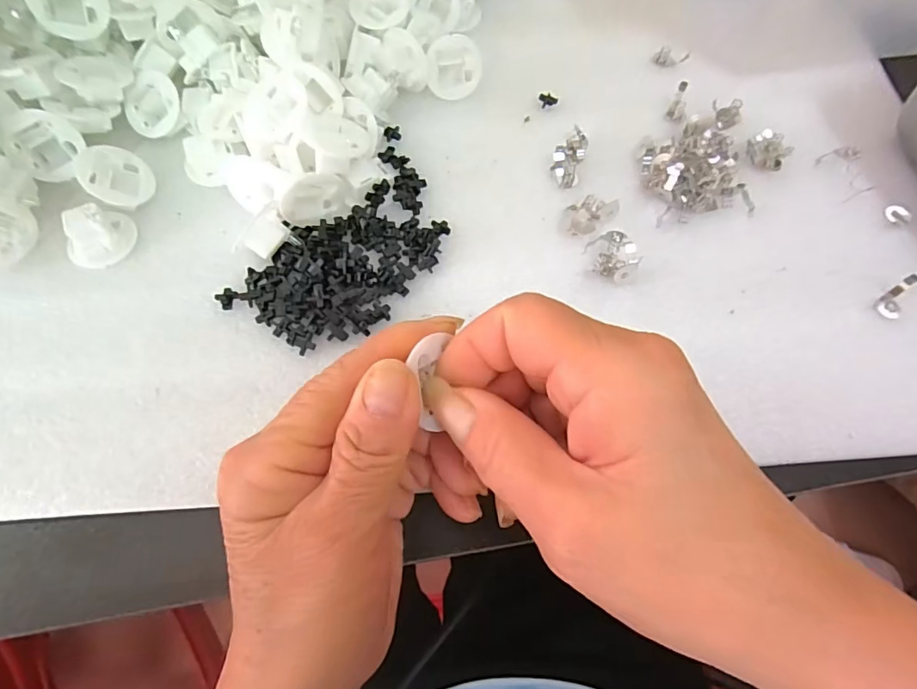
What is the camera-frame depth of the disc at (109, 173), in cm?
25.1
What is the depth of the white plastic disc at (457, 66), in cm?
28.1
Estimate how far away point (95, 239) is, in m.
0.235
